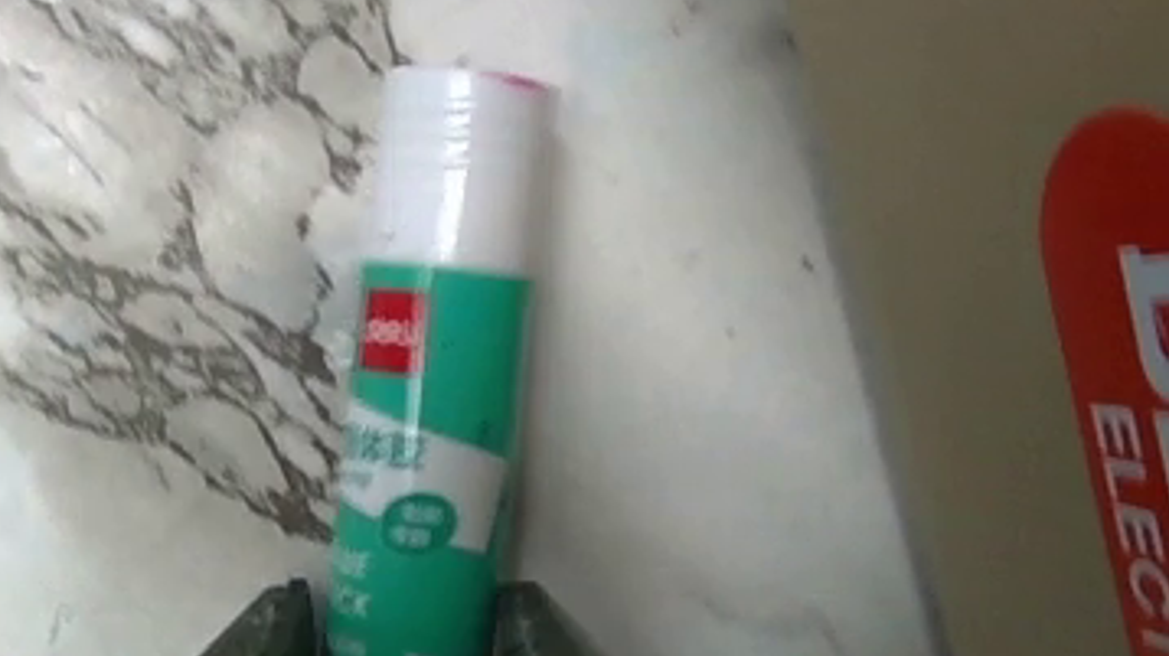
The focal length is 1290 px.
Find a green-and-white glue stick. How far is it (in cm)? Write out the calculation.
Location: (439, 438)
Edge pixels: (344, 432), (516, 452)
Span in pixels = √((516 - 344)² + (452 - 432)²) = 173 px
True span ≈ 1.9 cm
Distance = focal length · true span / span in pixels = 1290 · 1.9 / 173 = 14.2 cm
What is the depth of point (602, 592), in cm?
15.9
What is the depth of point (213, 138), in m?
0.148
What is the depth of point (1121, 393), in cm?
9.8
